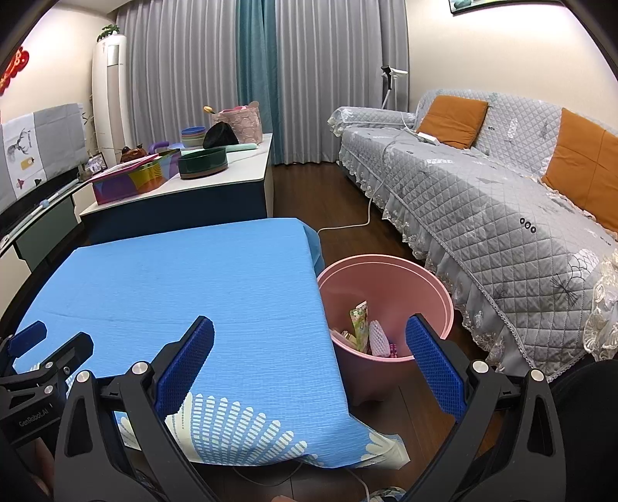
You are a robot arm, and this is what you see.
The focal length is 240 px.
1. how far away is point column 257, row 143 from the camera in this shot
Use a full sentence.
The z-distance from the camera to point column 257, row 143 is 0.980 metres.
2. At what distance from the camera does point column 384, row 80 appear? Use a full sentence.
The estimated depth of point column 384, row 80 from the camera is 1.821 metres.
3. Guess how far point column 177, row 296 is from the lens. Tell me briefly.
Point column 177, row 296 sits 0.337 metres from the camera.
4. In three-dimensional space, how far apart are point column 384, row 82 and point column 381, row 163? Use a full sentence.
Measured in 3D, the distance from point column 384, row 82 to point column 381, row 163 is 1.577 metres.
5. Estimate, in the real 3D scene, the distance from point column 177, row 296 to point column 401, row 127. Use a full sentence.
The Euclidean distance from point column 177, row 296 to point column 401, row 127 measures 1.955 metres.
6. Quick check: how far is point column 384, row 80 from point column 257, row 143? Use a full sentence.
The vector from point column 384, row 80 to point column 257, row 143 has a length of 1.783 metres.
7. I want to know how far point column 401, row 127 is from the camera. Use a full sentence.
From where the picture was taken, point column 401, row 127 is about 1.635 metres away.
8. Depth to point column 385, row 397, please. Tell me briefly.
The depth of point column 385, row 397 is 0.429 metres.
